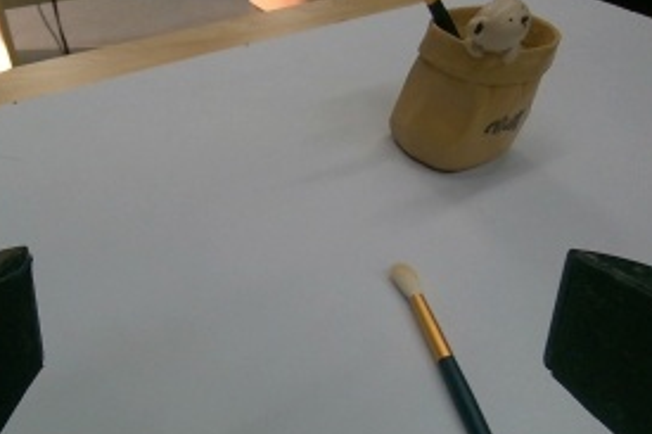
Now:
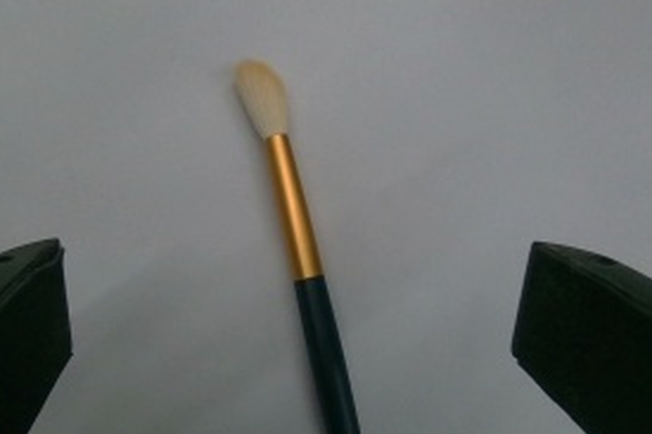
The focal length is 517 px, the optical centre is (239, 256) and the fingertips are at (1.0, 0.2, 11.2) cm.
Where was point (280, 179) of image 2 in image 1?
[421, 313]
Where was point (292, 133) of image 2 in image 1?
[425, 293]
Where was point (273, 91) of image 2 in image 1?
[411, 275]
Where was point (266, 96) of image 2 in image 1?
[407, 278]
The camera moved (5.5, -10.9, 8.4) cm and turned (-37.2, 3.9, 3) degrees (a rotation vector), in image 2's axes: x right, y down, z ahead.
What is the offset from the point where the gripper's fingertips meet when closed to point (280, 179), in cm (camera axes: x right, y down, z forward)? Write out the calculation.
Same point in image 1: (421, 313)
Lens distortion: small
With the camera's turn undone = (421, 313) rotated by (37.2, -3.9, -3) degrees = (400, -62)
Parallax in y = -62 - 179 = -241 px
Pixels from centre = -62 - 256 = -318 px
Depth = (focal length * move down - pixels from centre * move ahead) / parallax = (517 * (-10.9) - (-318) * 8.4) / (-241) = (-5635.3 - (-2671.2)) / (-241) = -2964.1 / (-241) = 12.3 cm
Right of the camera = (x - centre x) * depth / focal length = (280 - 239) * 12.3 / 517 = 1.0 cm
Down from the camera = (y - centre y) * depth / focal length = (179 - 256) * 12.3 / 517 = -1.8 cm
From the fingertips = (right, down, depth) - fingertips = (1.0, -1.8, 12.3) - (1.0, 0.2, 11.2) = (0.0, -2.0, 1.1) cm
Would the fingertips close on that exact spot? no
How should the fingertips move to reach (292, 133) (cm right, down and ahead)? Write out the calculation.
Same point in image 1: (425, 293)
Lens distortion: small
With the camera's turn undone = (425, 293) rotated by (37.2, -3.9, -3) degrees = (409, -89)
Parallax in y = -89 - 133 = -222 px
Pixels from centre = -89 - 256 = -345 px
Depth = (focal length * move down - pixels from centre * move ahead) / parallax = (517 * (-10.9) - (-345) * 8.4) / (-222) = (-5635.3 - (-2898)) / (-222) = -2737.3 / (-222) = 12.3 cm
Right of the camera = (x - centre x) * depth / focal length = (292 - 239) * 12.3 / 517 = 1.3 cm
Down from the camera = (y - centre y) * depth / focal length = (133 - 256) * 12.3 / 517 = -2.9 cm
From the fingertips = (right, down, depth) - fingertips = (1.3, -2.9, 12.3) - (1.0, 0.2, 11.2) = (0.3, -3.1, 1.1) cm
Would the fingertips close on that exact spot? no
